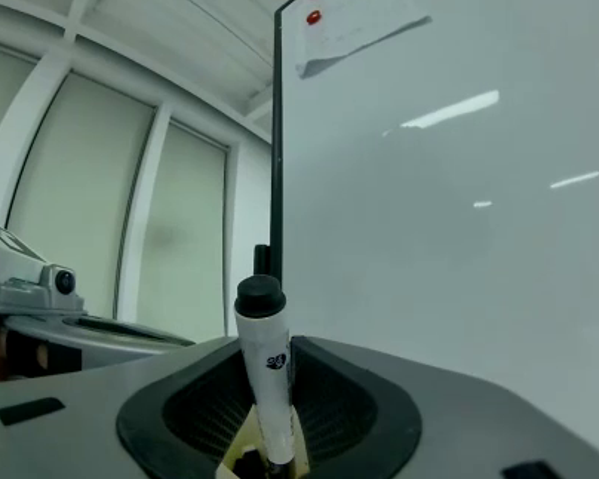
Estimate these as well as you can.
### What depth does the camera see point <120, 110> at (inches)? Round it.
The depth is 34 inches.

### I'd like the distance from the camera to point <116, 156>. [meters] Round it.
The camera is 0.87 meters from point <116, 156>.

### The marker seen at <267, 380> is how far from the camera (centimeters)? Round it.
About 9 centimeters.

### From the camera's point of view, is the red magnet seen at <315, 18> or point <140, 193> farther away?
Point <140, 193>, I'd say.

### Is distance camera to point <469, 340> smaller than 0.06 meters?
No

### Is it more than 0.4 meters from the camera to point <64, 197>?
Yes

